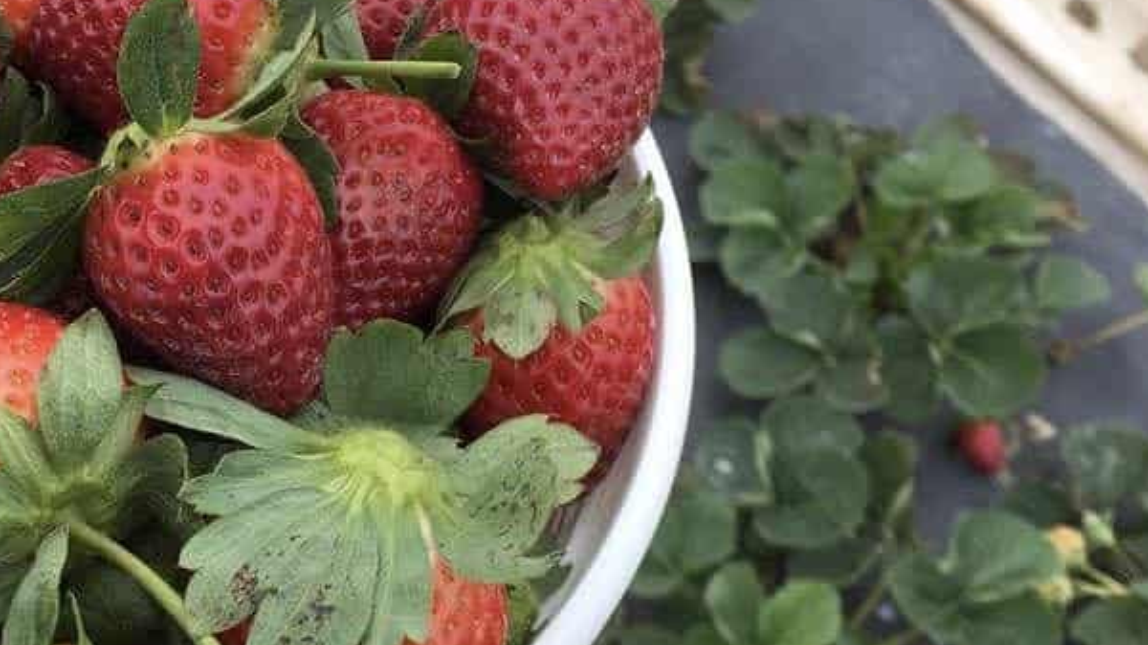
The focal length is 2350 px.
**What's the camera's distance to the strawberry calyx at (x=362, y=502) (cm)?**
24.2

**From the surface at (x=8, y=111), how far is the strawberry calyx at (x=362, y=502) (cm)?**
6.5

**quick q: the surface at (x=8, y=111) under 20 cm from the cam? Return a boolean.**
false

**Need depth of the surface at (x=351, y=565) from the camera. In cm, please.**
23.9

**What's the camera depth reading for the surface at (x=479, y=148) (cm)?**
27.2

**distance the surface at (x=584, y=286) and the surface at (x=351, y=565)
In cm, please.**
4.9

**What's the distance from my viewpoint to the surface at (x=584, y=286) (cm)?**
26.8

